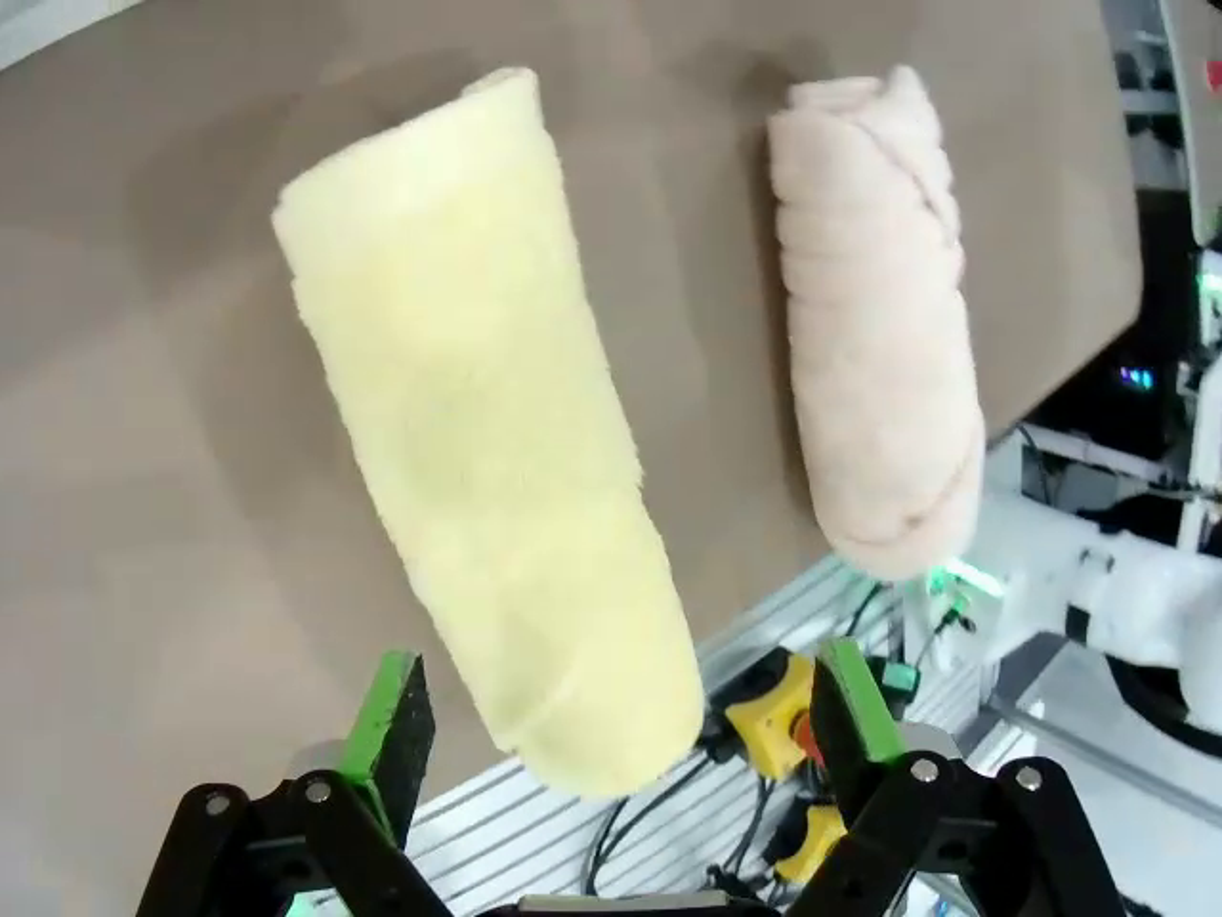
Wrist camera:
### Find the pink towel located at x=879, y=323 in the image. Is the yellow towel located at x=476, y=438 to the right or left of it?
left

### If the yellow towel located at x=476, y=438 is the reference, is the pink towel located at x=879, y=323 closer to the camera or farther away?
farther

### Based on the image, is the yellow towel located at x=476, y=438 less than 2 inches across? Write 1 for yes and 0 for no.
0

